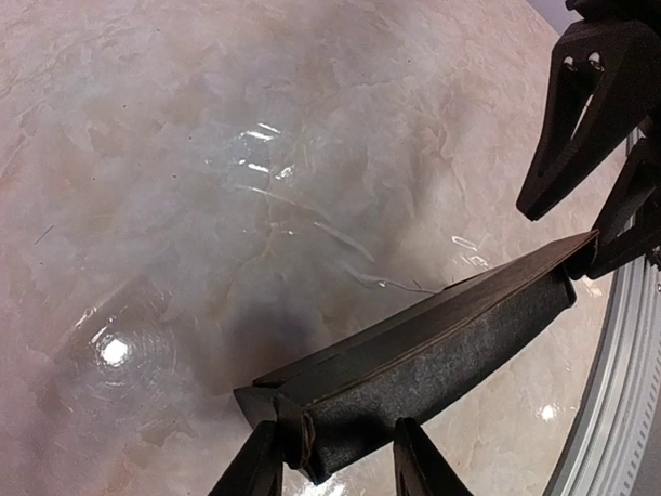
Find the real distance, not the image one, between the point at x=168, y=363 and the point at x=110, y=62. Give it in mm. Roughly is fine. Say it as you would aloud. one hundred sixty-seven millimetres
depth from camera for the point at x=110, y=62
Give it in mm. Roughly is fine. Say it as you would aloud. one hundred seventy-five millimetres
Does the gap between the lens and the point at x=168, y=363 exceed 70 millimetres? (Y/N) Y
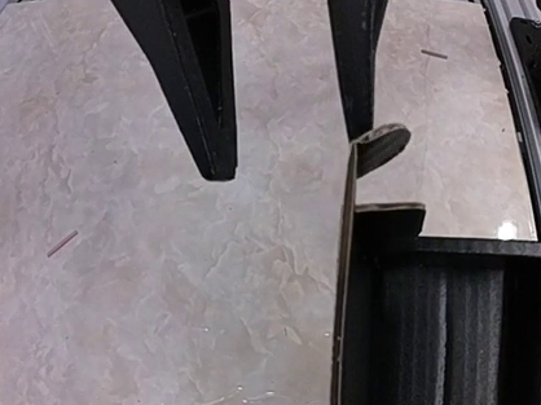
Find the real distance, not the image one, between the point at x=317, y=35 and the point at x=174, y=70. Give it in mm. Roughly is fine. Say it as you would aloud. four hundred twenty-nine millimetres
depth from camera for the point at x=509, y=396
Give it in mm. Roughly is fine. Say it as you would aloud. one hundred seventy-seven millimetres
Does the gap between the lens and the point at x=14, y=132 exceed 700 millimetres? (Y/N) N
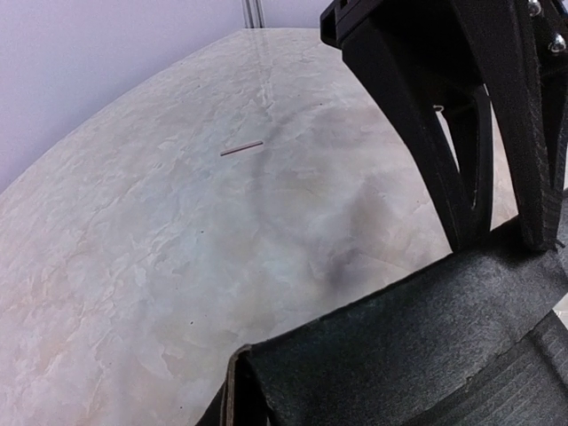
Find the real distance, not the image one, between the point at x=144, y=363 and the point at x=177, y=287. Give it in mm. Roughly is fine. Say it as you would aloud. forty-seven millimetres
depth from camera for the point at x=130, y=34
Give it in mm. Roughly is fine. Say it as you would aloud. three hundred ninety millimetres
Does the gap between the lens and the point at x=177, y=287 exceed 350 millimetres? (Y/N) N
